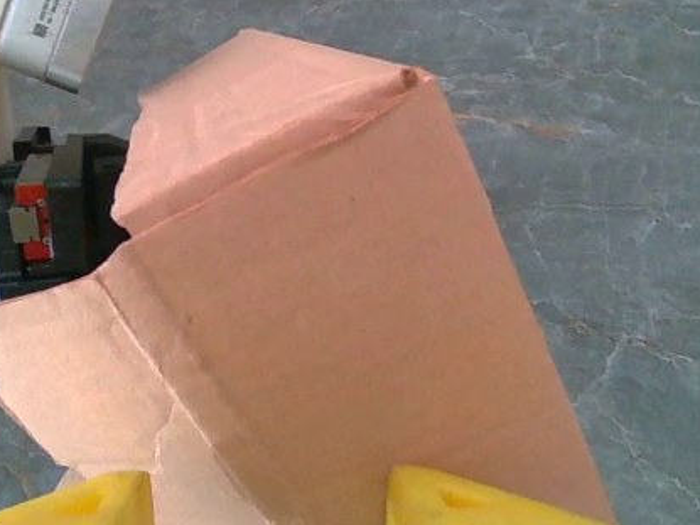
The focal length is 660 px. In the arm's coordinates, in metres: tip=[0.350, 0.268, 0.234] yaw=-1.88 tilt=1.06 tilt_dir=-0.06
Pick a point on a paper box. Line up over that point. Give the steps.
Paper box: pixel (309, 323)
Where the gripper would land: (267, 497)
Offset right in the picture ≈ 0.013 m
Offset up in the picture ≈ 0.018 m
Picture right, in the arm's axes = (cos(yaw), sin(yaw)) = (cos(-1.88), sin(-1.88)) = (-0.304, -0.953)
Picture up, in the arm's axes = (-sin(yaw), cos(yaw)) = (0.953, -0.304)
Move = offset right × picture right + offset up × picture up = 0.013 × (-0.304, -0.953) + 0.018 × (0.953, -0.304) = (0.013, -0.018) m
Target = tip + move = (0.350, 0.268) + (0.013, -0.018) = (0.363, 0.250) m
Length of the move = √(0.013² + (-0.018)²) = 0.022 m
Lined up to begin with (within 0.02 m)? 0.022 ≥ 0.02, so no
